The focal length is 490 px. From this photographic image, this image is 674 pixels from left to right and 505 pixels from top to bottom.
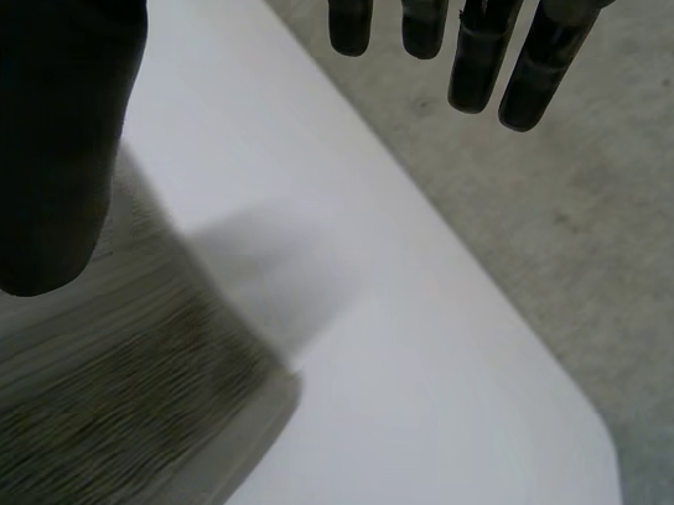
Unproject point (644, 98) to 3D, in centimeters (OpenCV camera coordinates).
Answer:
(30.6, -15.3, 48.1)

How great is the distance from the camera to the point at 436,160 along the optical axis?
0.587 metres

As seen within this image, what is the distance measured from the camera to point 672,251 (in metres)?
0.511

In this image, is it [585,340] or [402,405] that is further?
[585,340]

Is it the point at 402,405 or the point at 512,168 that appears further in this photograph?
the point at 512,168

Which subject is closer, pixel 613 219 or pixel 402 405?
pixel 402 405

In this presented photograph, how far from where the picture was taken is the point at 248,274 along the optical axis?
0.329m

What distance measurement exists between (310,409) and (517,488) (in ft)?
0.691

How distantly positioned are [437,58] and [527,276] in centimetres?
27.5

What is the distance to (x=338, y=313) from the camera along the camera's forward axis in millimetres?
369

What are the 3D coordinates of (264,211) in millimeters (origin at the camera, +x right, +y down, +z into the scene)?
(-56, -32, 374)

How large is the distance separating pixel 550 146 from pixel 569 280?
0.154 meters

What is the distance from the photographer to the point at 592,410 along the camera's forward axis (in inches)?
23.09

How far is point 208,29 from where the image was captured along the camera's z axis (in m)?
0.468

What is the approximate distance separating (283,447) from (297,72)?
16.70 inches

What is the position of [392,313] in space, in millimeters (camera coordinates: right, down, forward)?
(46, 51, 416)

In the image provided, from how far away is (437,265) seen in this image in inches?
20.68

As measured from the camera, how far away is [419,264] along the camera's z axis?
19.64 inches

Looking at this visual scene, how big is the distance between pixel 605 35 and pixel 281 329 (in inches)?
17.08

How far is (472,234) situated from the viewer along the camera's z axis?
59.4 centimetres

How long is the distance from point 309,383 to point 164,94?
0.782ft
